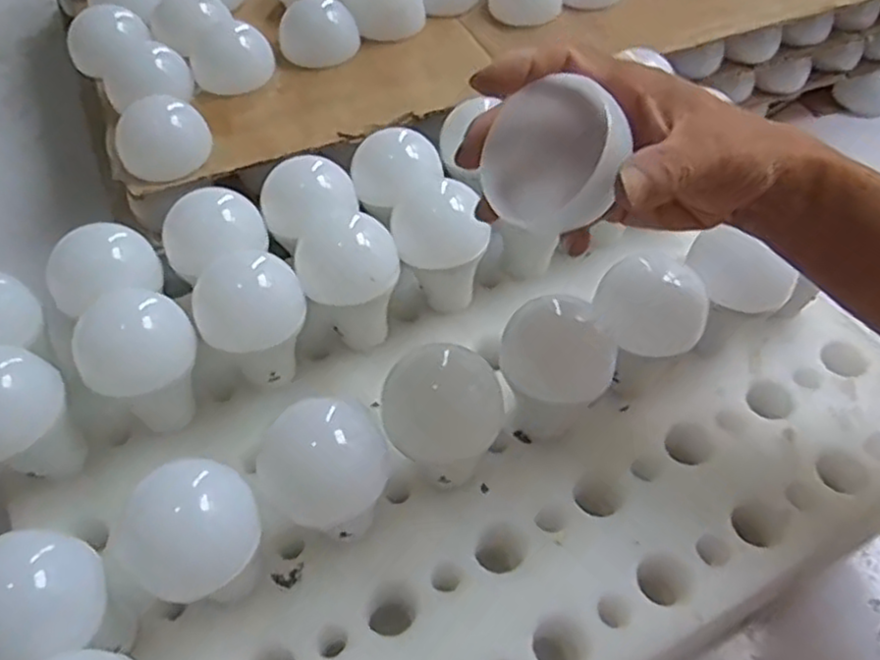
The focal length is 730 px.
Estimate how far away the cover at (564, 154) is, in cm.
31.4
